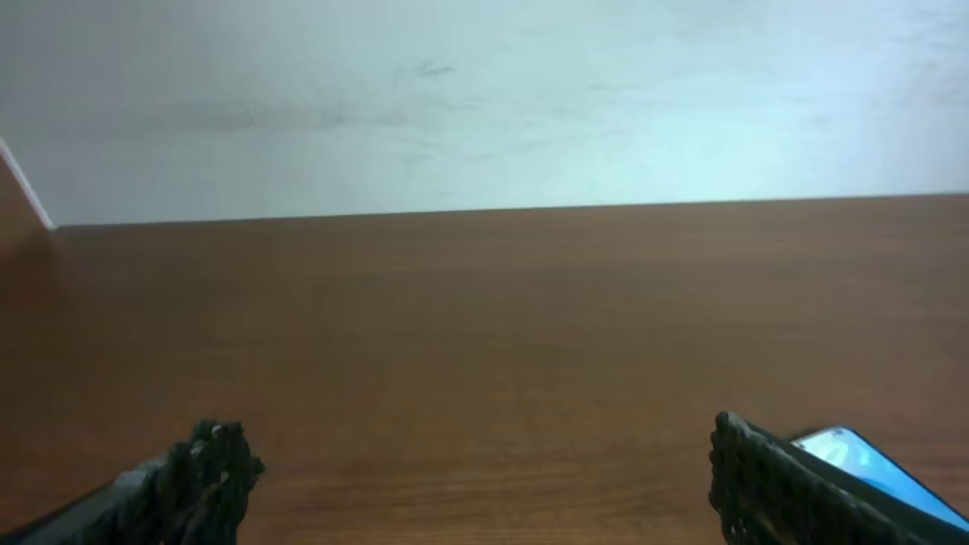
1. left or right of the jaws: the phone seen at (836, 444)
right
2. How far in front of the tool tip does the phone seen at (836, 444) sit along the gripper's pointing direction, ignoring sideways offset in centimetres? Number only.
14.4
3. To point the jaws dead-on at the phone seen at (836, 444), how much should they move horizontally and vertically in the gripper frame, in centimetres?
right 20.8, down 14.5
